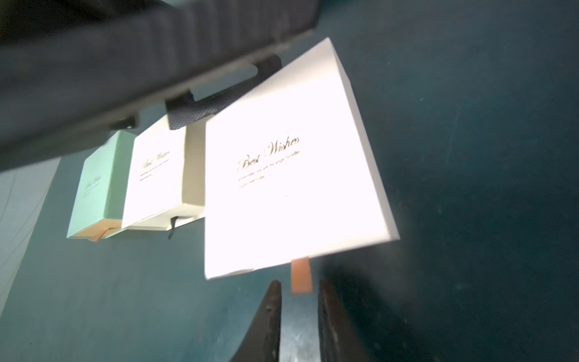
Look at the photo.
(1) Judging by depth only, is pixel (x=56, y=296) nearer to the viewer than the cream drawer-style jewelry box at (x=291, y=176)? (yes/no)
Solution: no
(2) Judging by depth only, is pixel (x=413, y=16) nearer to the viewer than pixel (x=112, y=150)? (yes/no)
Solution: yes
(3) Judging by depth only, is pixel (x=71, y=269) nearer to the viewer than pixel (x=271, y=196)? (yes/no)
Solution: no
